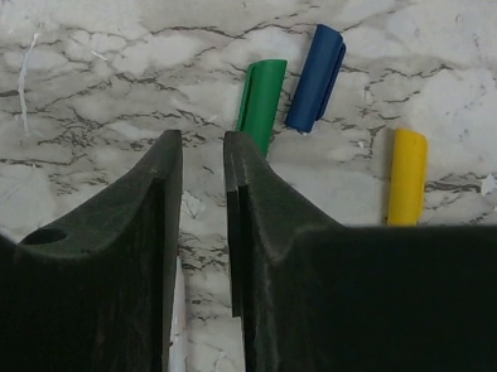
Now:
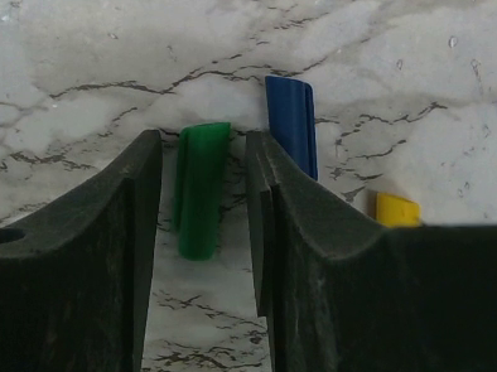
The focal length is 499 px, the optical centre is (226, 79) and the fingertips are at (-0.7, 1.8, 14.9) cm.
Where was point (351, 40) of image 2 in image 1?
[381, 11]
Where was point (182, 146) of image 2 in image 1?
[248, 77]
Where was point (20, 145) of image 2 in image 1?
[124, 68]
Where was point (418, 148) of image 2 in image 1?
[428, 98]
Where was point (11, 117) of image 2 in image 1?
[120, 46]
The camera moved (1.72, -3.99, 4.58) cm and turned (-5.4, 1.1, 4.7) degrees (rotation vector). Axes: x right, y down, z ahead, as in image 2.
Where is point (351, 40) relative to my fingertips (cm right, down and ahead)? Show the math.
In image 1: (381, 11)
Lens distortion: small
Without the rotation = (381, 11) rotated by (5.4, -1.1, -4.7) degrees = (365, -49)
Disparity in y = -49 − 40 = -89 px
Pixels from centre = -49 − 79 = -128 px
Depth = (focal length × move down − pixels from centre × move ahead) / disparity = (499 × (-3.99) − (-128) × 4.58) / (-89) = (-1991.01 − (-586.24)) / (-89) = -1404.77 / (-89) = 15.8 cm
Right of the camera = (x − centre x) × depth / focal length = (351 − 226) × 15.8 / 499 = 4.0 cm
Down from the camera = (y − centre y) × depth / focal length = (40 − 79) × 15.8 / 499 = -1.2 cm
Offset = (right, down, depth) − fingertips = (4.0, -1.2, 15.8) − (-0.7, 1.8, 14.9) = (4.7, -3.0, 0.9) cm
If I closed now, would that point be between the fingertips? no
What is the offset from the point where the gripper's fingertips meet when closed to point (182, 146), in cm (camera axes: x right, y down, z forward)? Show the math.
In image 1: (248, 77)
Lens distortion: small
Without the rotation = (248, 77) rotated by (5.4, -1.1, -4.7) degrees = (236, 28)
Disparity in y = 28 − 146 = -118 px
Pixels from centre = 28 − 79 = -51 px
Depth = (focal length × move down − pixels from centre × move ahead) / disparity = (499 × (-3.99) − (-51) × 4.58) / (-118) = (-1991.01 − (-233.58)) / (-118) = -1757.43 / (-118) = 14.9 cm
Right of the camera = (x − centre x) × depth / focal length = (182 − 226) × 14.9 / 499 = -1.3 cm
Down from the camera = (y − centre y) × depth / focal length = (146 − 79) × 14.9 / 499 = 2.0 cm
Offset = (right, down, depth) − fingertips = (-1.3, 2.0, 14.9) − (-0.7, 1.8, 14.9) = (-0.6, 0.2, 0.0) cm
If I closed now, would that point be between the fingertips? yes
